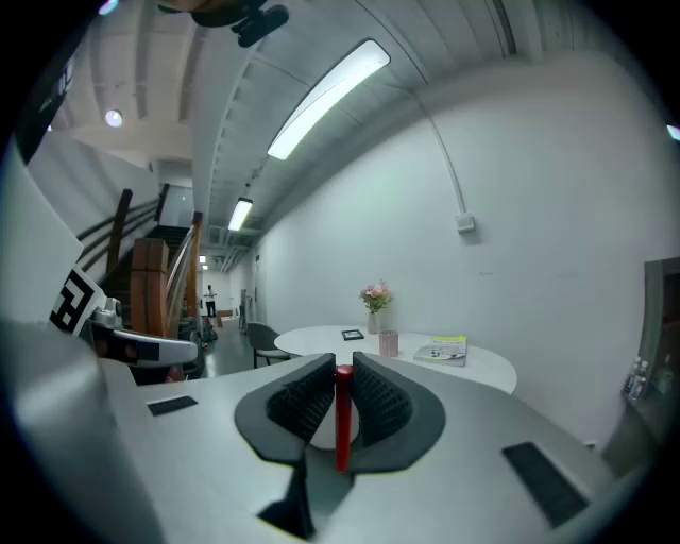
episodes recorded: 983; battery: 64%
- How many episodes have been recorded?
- 983 episodes
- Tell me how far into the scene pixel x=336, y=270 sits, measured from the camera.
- 1.45 meters
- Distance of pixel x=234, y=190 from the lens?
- 2.13 meters
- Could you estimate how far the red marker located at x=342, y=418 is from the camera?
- 0.10 meters
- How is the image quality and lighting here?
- The scene is lit by bright ceiling lights and seen through a wide fisheye lens with dark corners.
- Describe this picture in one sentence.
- A gripper with black ridged fingers holds a slim red object in front of a white table with flowers, a pink cup-like container and a magazine, in a white-walled room with a staircase and a person in the background.
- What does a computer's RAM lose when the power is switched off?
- The data stored in it
